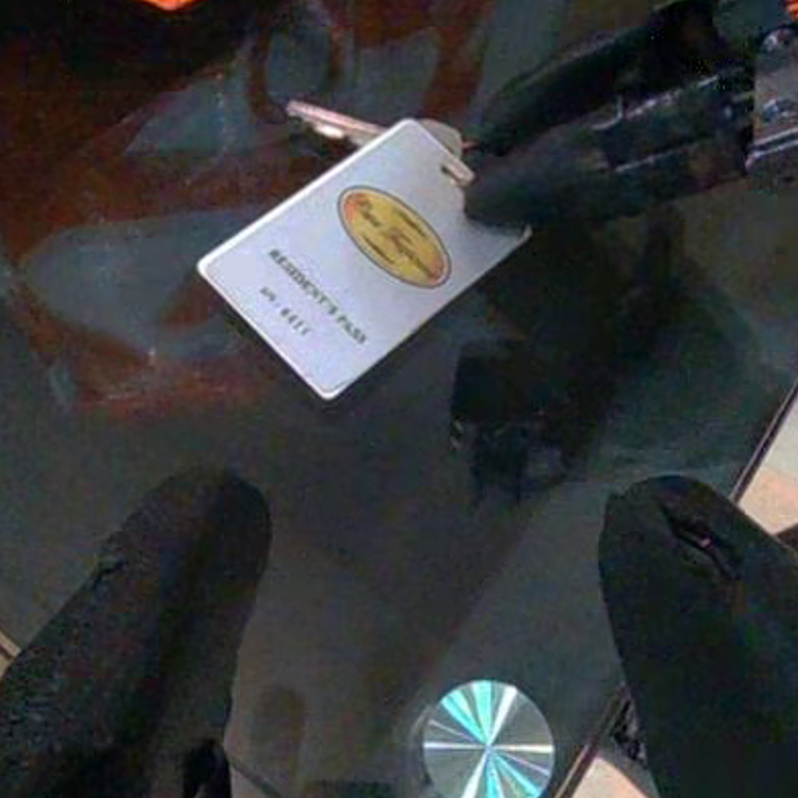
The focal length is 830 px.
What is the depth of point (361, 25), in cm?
28.0
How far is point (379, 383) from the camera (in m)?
0.23
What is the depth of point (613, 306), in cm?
24.4
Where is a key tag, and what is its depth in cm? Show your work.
Position in the image: (369, 251)
Edges: (311, 183), (424, 322)
Size in the image = sqrt((424 - 311)**2 + (322 - 183)**2) = 179 px
True size ~ 5.5 cm
Distance = focal length * true size / size in the image = 830 * 5.5 / 179 = 25.5 cm
